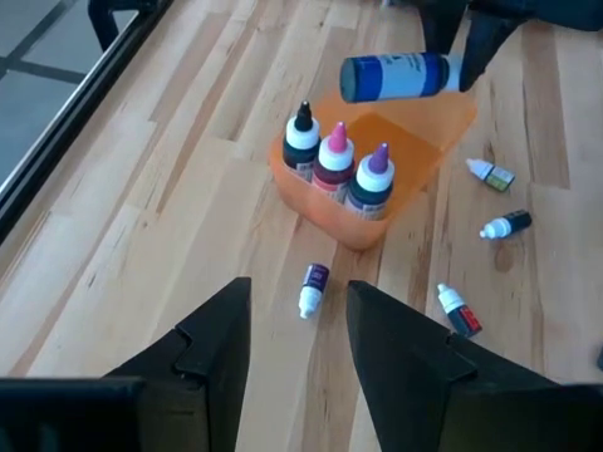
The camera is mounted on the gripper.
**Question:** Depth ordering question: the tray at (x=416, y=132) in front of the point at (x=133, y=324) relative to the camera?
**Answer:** no

